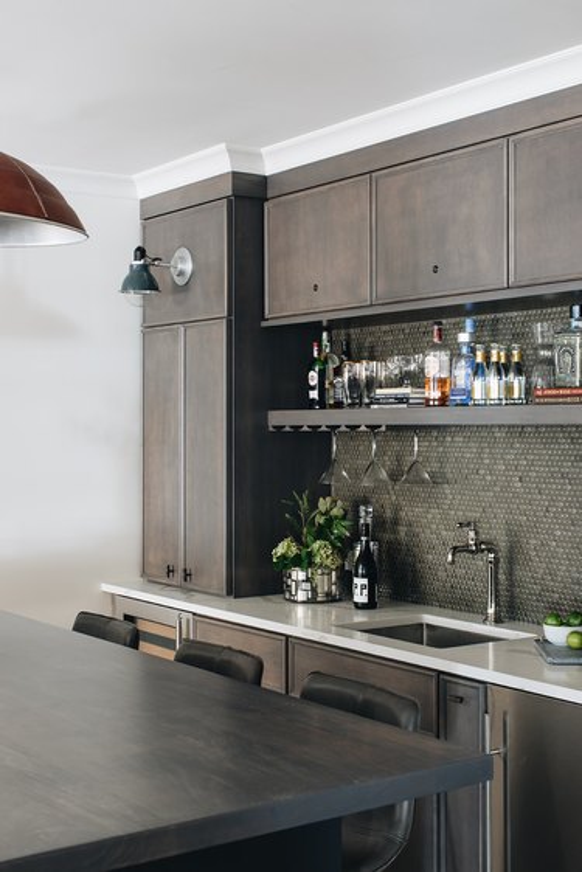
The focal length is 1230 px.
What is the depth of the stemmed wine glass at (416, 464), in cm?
467.6
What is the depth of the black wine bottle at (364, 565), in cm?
471.5
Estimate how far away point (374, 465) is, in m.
4.867
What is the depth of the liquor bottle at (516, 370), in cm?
420.3
